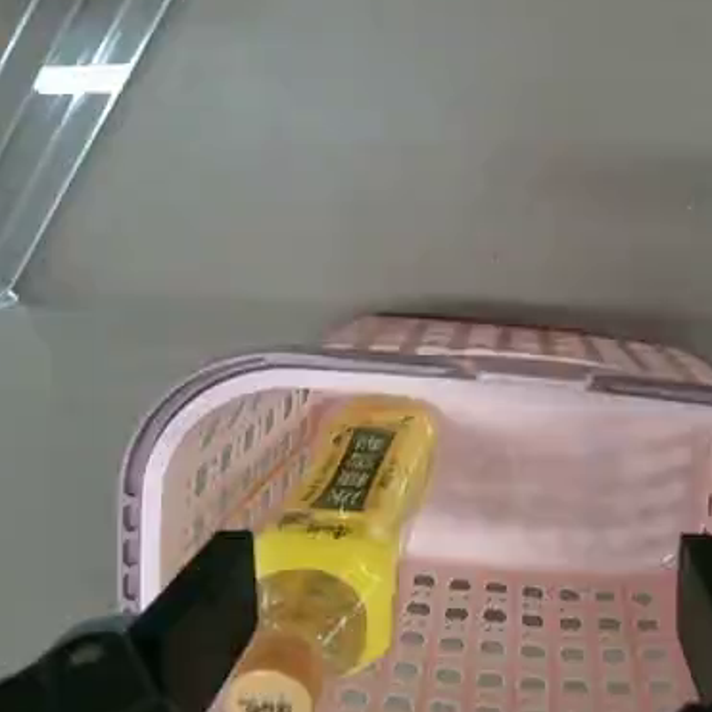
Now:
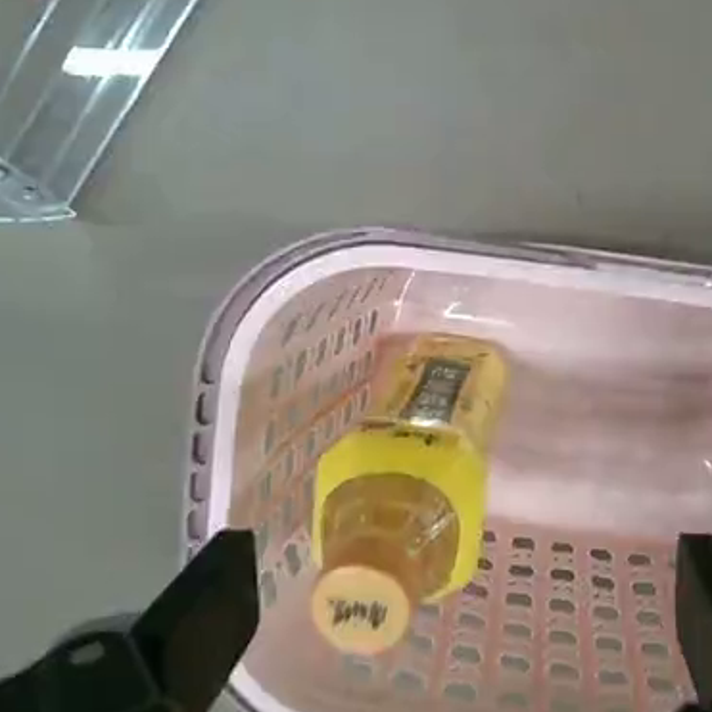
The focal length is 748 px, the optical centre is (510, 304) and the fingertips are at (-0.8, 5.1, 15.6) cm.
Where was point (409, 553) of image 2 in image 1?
[317, 646]
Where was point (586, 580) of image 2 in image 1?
[516, 619]
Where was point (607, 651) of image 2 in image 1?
[532, 691]
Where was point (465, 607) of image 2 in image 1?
[400, 656]
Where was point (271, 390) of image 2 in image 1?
[196, 488]
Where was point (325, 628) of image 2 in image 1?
out of view
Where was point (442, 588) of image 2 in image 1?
[355, 666]
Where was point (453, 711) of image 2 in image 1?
out of view
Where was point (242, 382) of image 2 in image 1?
[163, 492]
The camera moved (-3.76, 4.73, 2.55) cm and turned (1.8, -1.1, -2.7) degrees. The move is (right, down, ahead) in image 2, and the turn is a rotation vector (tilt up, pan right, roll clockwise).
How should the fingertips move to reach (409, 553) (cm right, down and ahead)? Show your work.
Match in image 1: (317, 646)
Lens distortion: small
Without the rotation = (317, 646) rotated by (-1.8, 1.1, 2.7) degrees = (313, 664)
Parallax in y = 664 − 553 = 111 px
Pixels from centre = 664 − 304 = 360 px
Depth = (focal length × move down − pixels from centre × move ahead) ÷ parallax = (748 × 4.73 − 360 × 2.55) ÷ 111 = (3538.04 − 918) ÷ 111 = 2620.04 ÷ 111 = 23.6 cm
Right of the camera = (x − centre x) × depth ÷ focal length = (409 − 510) × 23.6 ÷ 748 = -3.2 cm
Down from the camera = (y − centre y) × depth ÷ focal length = (553 − 304) × 23.6 ÷ 748 = 7.9 cm
Offset = (right, down, depth) − fingertips = (-3.2, 7.9, 23.6) − (-0.8, 5.1, 15.6) = (-2.4, 2.8, 8.0) cm
If I closed now, would that point be between the fingertips? no
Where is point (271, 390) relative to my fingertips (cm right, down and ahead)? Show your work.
Match in image 1: (196, 488)
Lens distortion: small
Without the rotation = (196, 488) rotated by (-1.8, 1.1, 2.7) degrees = (202, 497)
Parallax in y = 497 − 390 = 107 px
Pixels from centre = 497 − 304 = 193 px
Depth = (focal length × move down − pixels from centre × move ahead) ÷ parallax = (748 × 4.73 − 193 × 2.55) ÷ 107 = (3538.04 − 492.15) ÷ 107 = 3045.89 ÷ 107 = 28.5 cm
Right of the camera = (x − centre x) × depth ÷ focal length = (271 − 510) × 28.5 ÷ 748 = -9.1 cm
Down from the camera = (y − centre y) × depth ÷ focal length = (390 − 304) × 28.5 ÷ 748 = 3.3 cm
Offset = (right, down, depth) − fingertips = (-9.1, 3.3, 28.5) − (-0.8, 5.1, 15.6) = (-8.3, -1.8, 12.9) cm
If I closed now, would that point be between the fingertips? no
